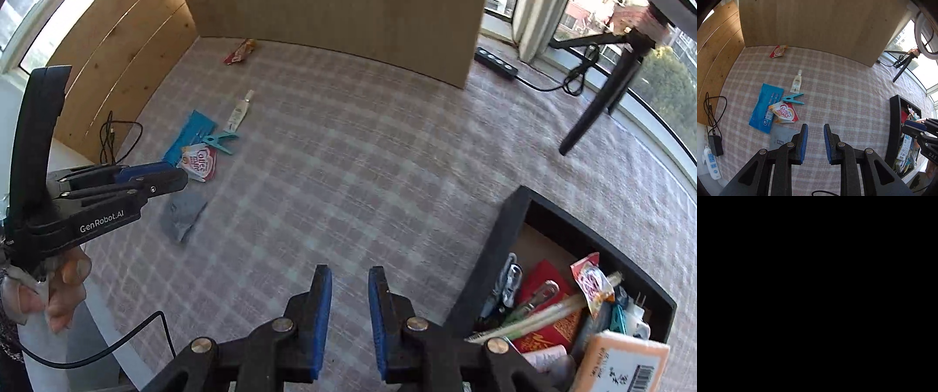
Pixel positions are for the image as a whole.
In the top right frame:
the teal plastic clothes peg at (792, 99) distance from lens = 0.23 metres
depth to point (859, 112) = 0.25 metres
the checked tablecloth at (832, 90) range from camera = 0.26 metres
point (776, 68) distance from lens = 0.26 metres
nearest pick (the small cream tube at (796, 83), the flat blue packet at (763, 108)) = The flat blue packet
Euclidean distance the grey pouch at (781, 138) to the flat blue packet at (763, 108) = 0.09 metres
